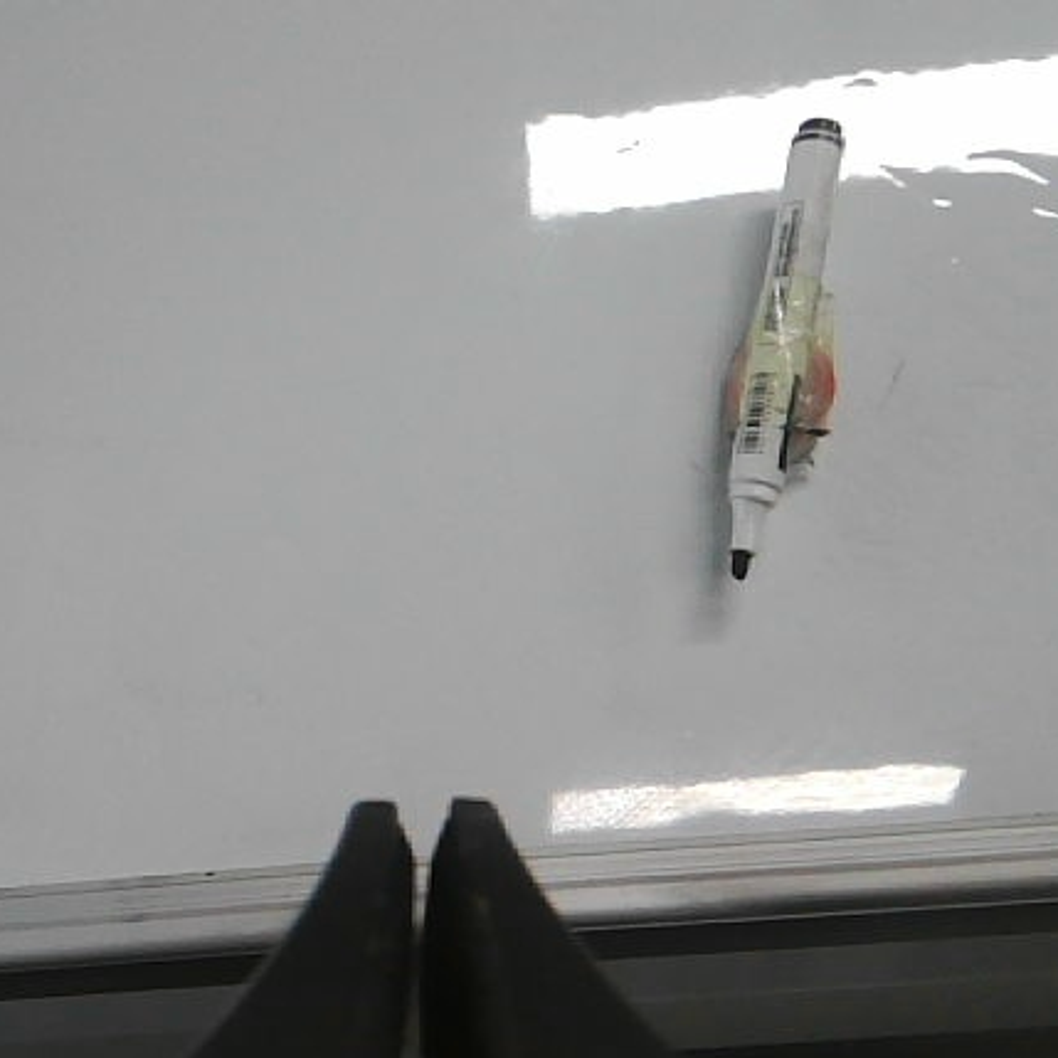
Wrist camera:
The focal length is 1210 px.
The marker less wide than 3 centimeters? (Y/N)
Y.
Could you tell me how long the marker is in the real world? In cm, please. Digits only.
13.5
